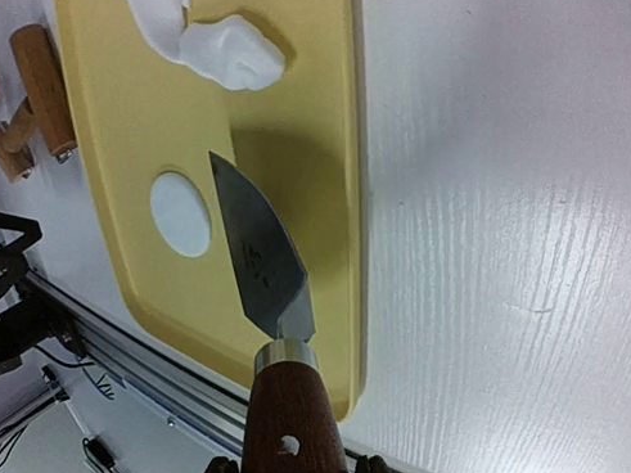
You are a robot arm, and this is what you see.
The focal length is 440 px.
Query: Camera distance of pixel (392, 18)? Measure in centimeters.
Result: 14.4 centimeters
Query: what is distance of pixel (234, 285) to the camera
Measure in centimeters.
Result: 26.0 centimeters
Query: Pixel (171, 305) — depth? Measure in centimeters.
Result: 31.8 centimeters
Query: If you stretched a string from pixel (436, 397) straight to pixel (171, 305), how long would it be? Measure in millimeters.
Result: 204 millimeters
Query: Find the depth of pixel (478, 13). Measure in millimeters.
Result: 127 millimeters
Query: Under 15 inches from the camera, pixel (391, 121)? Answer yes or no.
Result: yes
